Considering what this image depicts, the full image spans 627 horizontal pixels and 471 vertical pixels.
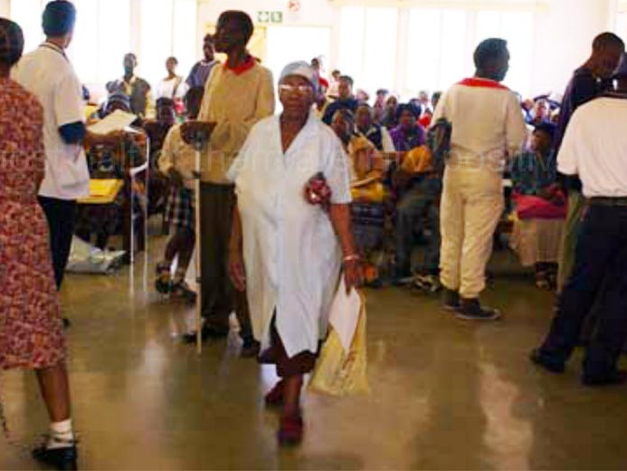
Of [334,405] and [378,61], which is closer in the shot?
[334,405]

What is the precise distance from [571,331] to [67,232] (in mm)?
2312

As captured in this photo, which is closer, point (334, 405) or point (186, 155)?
point (334, 405)

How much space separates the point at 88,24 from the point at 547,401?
46.3 feet

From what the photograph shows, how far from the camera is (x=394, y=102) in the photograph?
1200 centimetres

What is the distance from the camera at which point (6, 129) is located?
2.82 meters

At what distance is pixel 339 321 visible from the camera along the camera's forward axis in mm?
3437

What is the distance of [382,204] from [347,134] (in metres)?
0.52

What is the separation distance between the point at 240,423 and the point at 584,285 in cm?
171

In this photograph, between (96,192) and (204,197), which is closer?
(204,197)

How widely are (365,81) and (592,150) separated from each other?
14.6 meters

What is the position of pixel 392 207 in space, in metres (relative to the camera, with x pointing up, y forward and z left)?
(0.19, 6.62, -0.54)

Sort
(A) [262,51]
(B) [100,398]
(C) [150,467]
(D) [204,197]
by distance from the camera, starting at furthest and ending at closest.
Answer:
(A) [262,51], (D) [204,197], (B) [100,398], (C) [150,467]

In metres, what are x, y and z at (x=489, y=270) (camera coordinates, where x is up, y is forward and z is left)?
(-0.25, 7.01, -1.27)

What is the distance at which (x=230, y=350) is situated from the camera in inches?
183

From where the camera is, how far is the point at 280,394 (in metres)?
3.92

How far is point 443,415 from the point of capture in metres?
3.89

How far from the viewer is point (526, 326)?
542 centimetres

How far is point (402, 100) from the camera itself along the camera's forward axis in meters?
18.0

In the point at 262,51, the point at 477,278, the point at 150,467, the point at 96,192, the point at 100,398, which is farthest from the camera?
the point at 262,51

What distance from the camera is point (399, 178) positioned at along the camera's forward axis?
6582mm

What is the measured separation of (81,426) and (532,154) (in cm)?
431

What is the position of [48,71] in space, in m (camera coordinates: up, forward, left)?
(0.66, 3.84, 1.07)
